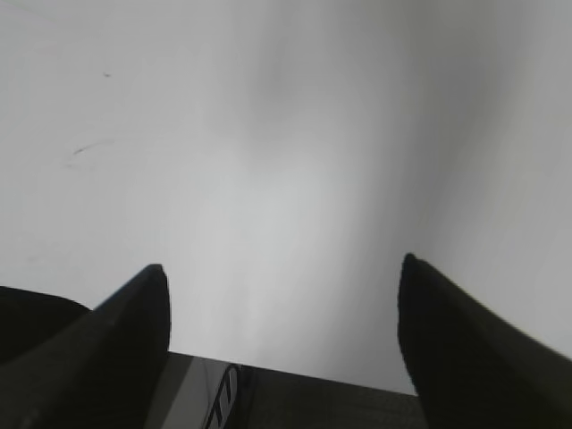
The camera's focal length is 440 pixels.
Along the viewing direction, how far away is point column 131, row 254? 273 millimeters.
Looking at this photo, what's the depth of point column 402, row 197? 256 millimeters.
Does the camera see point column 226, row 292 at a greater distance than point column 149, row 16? Yes.
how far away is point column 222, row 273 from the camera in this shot 274 millimeters.
